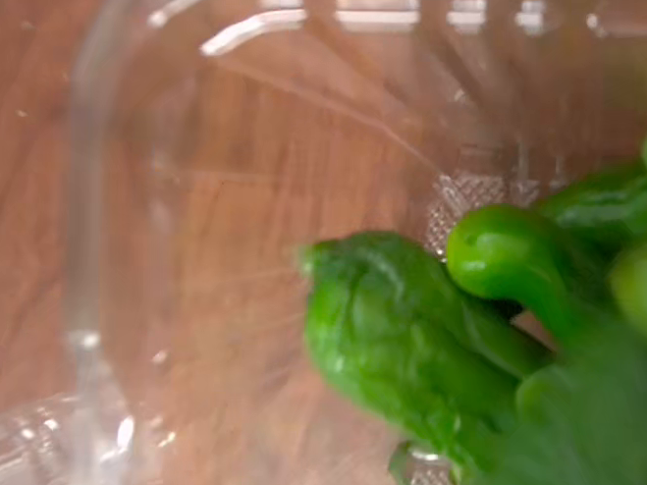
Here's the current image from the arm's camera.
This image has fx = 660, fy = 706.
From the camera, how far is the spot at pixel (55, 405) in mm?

146 mm

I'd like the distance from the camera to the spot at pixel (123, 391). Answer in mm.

139 mm

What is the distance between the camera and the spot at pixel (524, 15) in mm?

99 mm

